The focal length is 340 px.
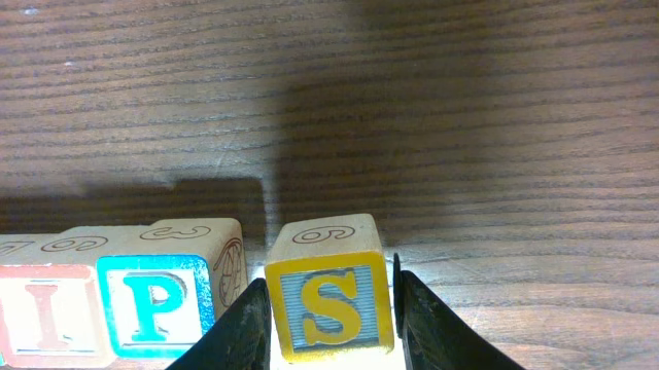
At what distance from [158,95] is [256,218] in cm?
5.0

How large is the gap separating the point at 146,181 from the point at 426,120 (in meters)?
0.092

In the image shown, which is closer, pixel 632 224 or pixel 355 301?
pixel 355 301

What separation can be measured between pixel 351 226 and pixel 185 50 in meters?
0.073

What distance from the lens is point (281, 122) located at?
4.09 inches

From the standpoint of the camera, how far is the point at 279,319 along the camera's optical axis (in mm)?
85

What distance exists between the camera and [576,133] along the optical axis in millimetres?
101

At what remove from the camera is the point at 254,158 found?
107mm

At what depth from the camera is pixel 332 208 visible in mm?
109

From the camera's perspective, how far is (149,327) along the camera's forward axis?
0.087m

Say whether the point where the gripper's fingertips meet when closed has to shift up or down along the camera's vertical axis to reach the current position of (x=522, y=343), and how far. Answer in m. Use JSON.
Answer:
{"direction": "down", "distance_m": 0.022}

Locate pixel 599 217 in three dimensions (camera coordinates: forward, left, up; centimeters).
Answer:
(10.6, -8.8, -1.1)

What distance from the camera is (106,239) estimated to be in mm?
99

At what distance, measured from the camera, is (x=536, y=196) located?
0.346ft

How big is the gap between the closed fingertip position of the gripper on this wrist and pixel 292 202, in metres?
0.034

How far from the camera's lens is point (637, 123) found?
10.0 cm

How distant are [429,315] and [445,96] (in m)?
0.064

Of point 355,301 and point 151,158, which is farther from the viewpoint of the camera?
point 151,158

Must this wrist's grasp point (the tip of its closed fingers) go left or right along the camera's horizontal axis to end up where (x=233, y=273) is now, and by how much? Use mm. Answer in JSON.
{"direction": "left", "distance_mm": 28}

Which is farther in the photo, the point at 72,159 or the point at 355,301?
the point at 72,159

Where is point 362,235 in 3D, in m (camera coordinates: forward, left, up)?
(0.091, -0.010, -0.014)

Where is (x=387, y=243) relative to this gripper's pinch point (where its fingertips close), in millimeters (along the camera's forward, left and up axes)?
(16, -20, 15)

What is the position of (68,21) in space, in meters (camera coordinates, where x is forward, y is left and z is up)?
(0.100, 0.078, 0.049)

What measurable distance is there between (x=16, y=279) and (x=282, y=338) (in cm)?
7.0

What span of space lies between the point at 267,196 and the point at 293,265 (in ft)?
0.109
